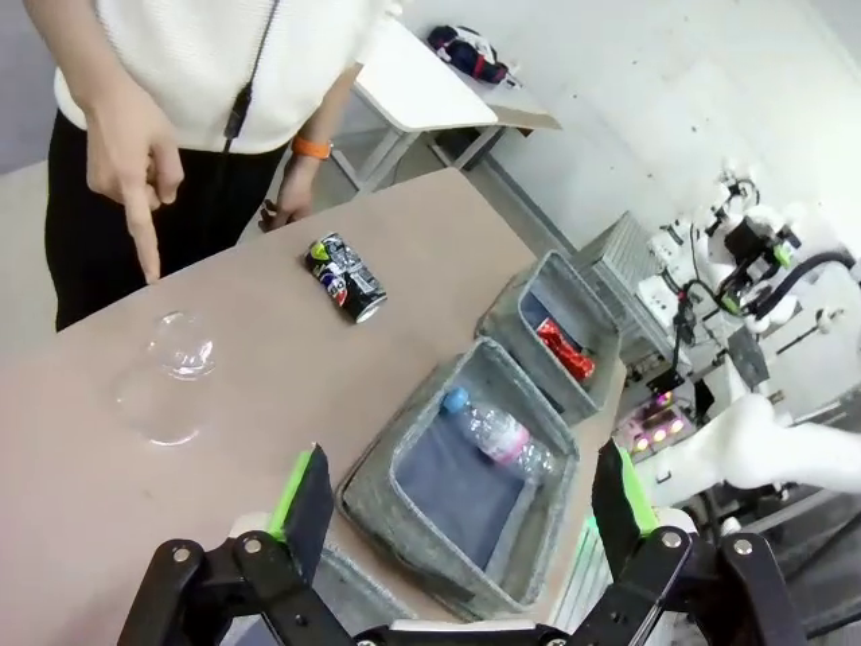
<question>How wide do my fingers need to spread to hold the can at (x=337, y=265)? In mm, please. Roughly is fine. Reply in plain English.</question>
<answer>57 millimeters or so.</answer>
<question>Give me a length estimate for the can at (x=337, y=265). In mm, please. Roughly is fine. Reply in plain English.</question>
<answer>Maybe 112 millimeters.</answer>
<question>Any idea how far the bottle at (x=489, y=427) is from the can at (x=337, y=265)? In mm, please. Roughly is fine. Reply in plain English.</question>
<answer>~271 millimeters</answer>
